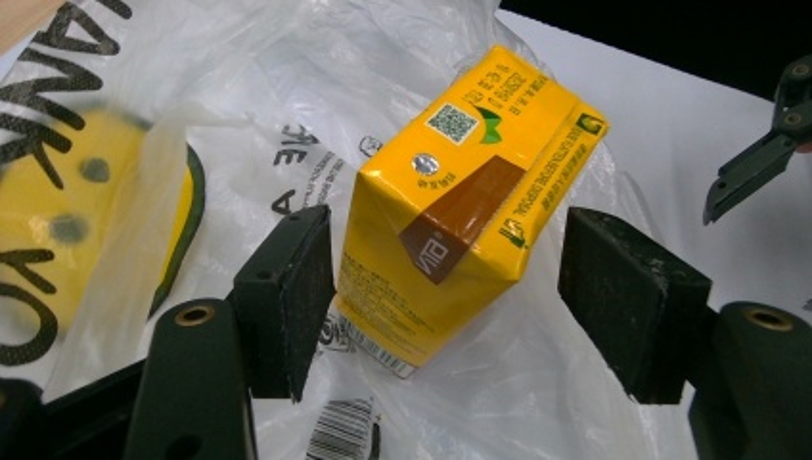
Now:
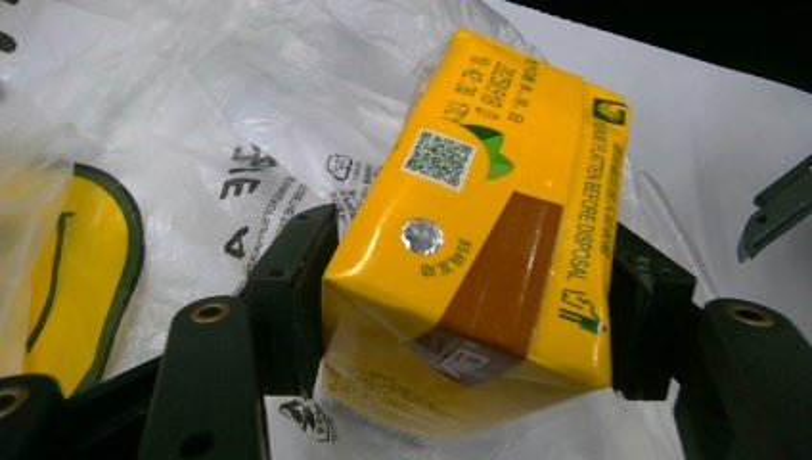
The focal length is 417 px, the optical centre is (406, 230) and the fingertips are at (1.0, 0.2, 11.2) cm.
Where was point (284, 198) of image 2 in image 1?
[325, 168]
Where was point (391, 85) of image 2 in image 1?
[420, 84]
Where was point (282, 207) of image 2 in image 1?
[324, 175]
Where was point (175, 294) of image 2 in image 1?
[229, 238]
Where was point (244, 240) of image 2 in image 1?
[291, 200]
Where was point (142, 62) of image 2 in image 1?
[215, 46]
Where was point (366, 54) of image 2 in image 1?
[402, 59]
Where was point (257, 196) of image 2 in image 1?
[304, 165]
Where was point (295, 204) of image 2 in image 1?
[335, 173]
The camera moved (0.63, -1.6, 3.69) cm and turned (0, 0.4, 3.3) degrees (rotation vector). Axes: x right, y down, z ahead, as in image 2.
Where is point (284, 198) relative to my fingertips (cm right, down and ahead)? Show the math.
Same point in image 1: (325, 168)
Lens distortion: small
Without the rotation = (325, 168) rotated by (0, -0.4, -3.3) degrees = (319, 173)
Parallax in x = 319 - 284 = 35 px
Pixels from centre = 319 - 406 = -87 px
Depth = (focal length * move right - pixels from centre * move ahead) / parallax = (417 * 0.63 - (-87) * 3.69) / 35 = (262.71 - (-321.03)) / 35 = 583.74 / 35 = 16.7 cm
Right of the camera = (x - centre x) * depth / focal length = (284 - 406) * 16.7 / 417 = -4.9 cm
Down from the camera = (y - centre y) * depth / focal length = (198 - 230) * 16.7 / 417 = -1.3 cm
Offset = (right, down, depth) - fingertips = (-4.9, -1.3, 16.7) - (1.0, 0.2, 11.2) = (-5.9, -1.5, 5.5) cm
Would closing now pinch that exact spot? no
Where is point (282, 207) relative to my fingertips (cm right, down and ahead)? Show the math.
Same point in image 1: (324, 175)
Lens distortion: small
Without the rotation = (324, 175) rotated by (0, -0.4, -3.3) degrees = (318, 180)
Parallax in x = 318 - 282 = 36 px
Pixels from centre = 318 - 406 = -88 px
Depth = (focal length * move right - pixels from centre * move ahead) / parallax = (417 * 0.63 - (-88) * 3.69) / 36 = (262.71 - (-324.72)) / 36 = 587.43 / 36 = 16.3 cm
Right of the camera = (x - centre x) * depth / focal length = (282 - 406) * 16.3 / 417 = -4.8 cm
Down from the camera = (y - centre y) * depth / focal length = (207 - 230) * 16.3 / 417 = -0.9 cm
Offset = (right, down, depth) - fingertips = (-4.8, -0.9, 16.3) - (1.0, 0.2, 11.2) = (-5.8, -1.1, 5.1) cm
Would closing now pinch that exact spot? no
